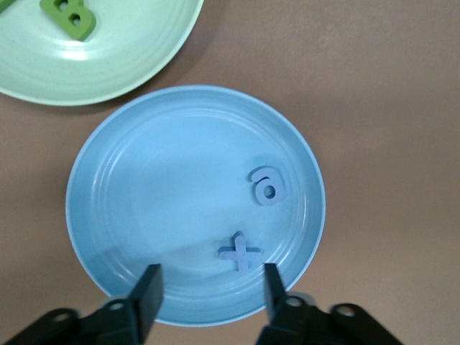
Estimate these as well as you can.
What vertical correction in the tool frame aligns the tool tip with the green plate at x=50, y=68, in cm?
up 13.1 centimetres
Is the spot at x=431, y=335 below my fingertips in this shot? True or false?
true
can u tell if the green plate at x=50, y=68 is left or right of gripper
left
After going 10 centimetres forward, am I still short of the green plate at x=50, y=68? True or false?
false
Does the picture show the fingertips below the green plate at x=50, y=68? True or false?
true
